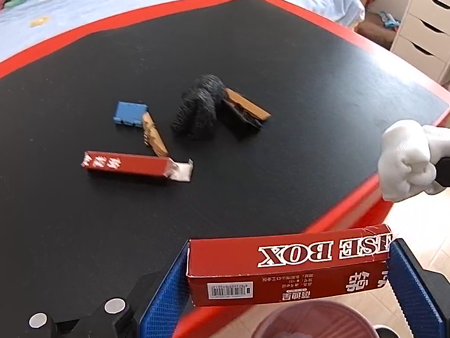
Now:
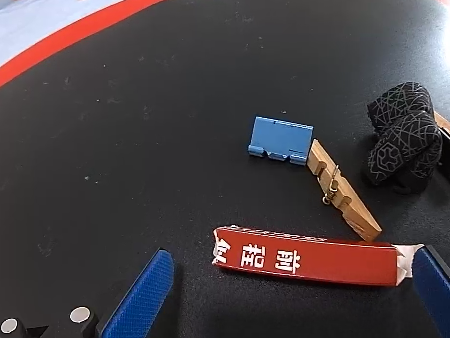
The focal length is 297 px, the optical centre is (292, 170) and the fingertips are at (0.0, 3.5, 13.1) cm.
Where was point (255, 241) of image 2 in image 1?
[102, 155]
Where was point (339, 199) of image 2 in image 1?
[150, 140]
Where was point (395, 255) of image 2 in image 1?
[166, 162]
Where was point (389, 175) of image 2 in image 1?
[182, 127]
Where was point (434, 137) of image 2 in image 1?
[197, 100]
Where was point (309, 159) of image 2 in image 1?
[142, 122]
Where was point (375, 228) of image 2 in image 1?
[165, 152]
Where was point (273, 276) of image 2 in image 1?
[108, 171]
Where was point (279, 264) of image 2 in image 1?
[110, 165]
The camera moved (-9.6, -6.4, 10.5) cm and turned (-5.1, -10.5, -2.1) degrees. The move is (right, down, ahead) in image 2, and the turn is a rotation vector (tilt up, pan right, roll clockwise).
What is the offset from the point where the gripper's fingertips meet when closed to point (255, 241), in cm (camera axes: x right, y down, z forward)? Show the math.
Same point in image 1: (102, 155)
Lens distortion: large, but it has little effect on this depth
With the camera's turn undone = (102, 155) rotated by (5.1, 10.5, 2.1) degrees = (171, 125)
Disparity in y = 125 - 241 = -116 px
Pixels from centre = 125 - 170 = -45 px
Depth = (focal length · move down - pixels from centre · move ahead) / disparity = (297 · (-6.4) - (-45) · 10.5) / (-116) = (-1900.8 - (-472.5)) / (-116) = -1428.3 / (-116) = 12.3 cm
Right of the camera = (x - centre x) · depth / focal length = (255 - 292) · 12.3 / 297 = -1.5 cm
Down from the camera = (y - centre y) · depth / focal length = (241 - 170) · 12.3 / 297 = 2.9 cm
From the fingertips = (right, down, depth) - fingertips = (-1.5, 2.9, 12.3) - (0.0, 3.5, 13.1) = (-1.5, -0.6, -0.8) cm
Between the fingers? yes
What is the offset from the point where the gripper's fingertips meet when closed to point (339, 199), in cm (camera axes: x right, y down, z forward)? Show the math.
Same point in image 1: (150, 140)
Lens distortion: too large to triangulate
Estimated depth ≈ 13.8 cm
Right of the camera = (x - centre x) · depth / focal length = (339 - 292) · 13.8 / 297 = 2.2 cm
Down from the camera = (y - centre y) · depth / focal length = (199 - 170) · 13.8 / 297 = 1.3 cm
From the fingertips = (right, down, depth) - fingertips = (2.2, 1.3, 13.8) - (0.0, 3.5, 13.1) = (2.2, -2.2, 0.7) cm
Between the fingers? no
